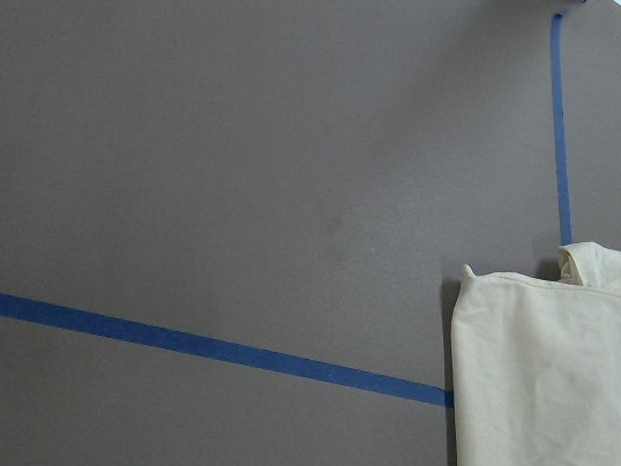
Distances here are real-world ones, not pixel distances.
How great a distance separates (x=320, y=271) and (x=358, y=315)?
0.03 m

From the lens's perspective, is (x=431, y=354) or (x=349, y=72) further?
(x=349, y=72)

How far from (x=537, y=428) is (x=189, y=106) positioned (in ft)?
0.89

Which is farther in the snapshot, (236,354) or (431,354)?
(431,354)

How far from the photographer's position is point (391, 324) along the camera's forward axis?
1.005 feet

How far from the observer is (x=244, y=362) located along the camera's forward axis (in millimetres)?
271

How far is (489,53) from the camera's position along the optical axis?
41.7 cm

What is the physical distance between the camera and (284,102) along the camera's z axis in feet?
1.10

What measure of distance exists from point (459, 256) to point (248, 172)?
0.14 metres

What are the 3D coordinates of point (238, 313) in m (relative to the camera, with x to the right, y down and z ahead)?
(-0.037, 0.042, 0.279)

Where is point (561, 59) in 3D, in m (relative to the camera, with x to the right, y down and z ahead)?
(0.208, -0.144, 0.445)

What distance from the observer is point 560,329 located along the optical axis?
33.2 cm

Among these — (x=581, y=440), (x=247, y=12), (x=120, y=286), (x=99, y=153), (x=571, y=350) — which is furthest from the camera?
(x=247, y=12)

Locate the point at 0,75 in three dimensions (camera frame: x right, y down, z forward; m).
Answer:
(-0.161, -0.082, 0.282)

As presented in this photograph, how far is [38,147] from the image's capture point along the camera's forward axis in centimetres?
27.5

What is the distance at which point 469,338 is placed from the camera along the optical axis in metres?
0.31

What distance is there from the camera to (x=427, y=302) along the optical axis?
1.048 ft

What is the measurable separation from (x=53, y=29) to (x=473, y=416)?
1.043ft

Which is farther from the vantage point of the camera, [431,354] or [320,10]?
[320,10]

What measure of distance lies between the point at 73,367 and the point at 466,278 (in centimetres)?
22.6

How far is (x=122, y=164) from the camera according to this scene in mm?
287

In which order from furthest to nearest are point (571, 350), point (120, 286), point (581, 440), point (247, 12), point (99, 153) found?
point (247, 12), point (571, 350), point (581, 440), point (99, 153), point (120, 286)

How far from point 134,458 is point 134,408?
0.02 m
